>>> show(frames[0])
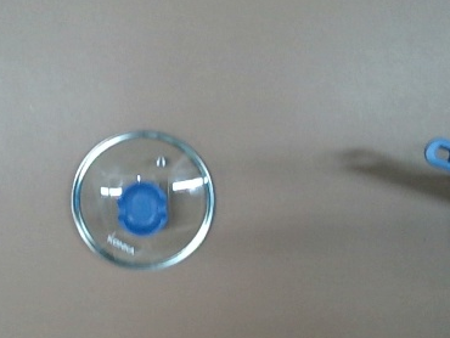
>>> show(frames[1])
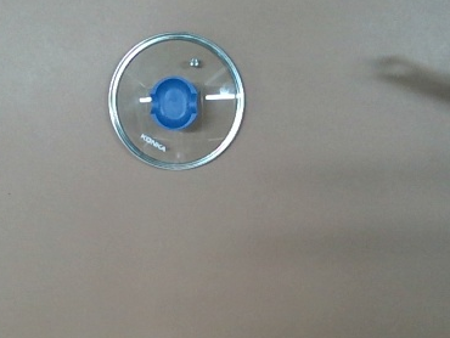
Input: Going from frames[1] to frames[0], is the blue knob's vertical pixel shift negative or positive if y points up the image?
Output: negative
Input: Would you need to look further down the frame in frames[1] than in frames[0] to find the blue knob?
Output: no
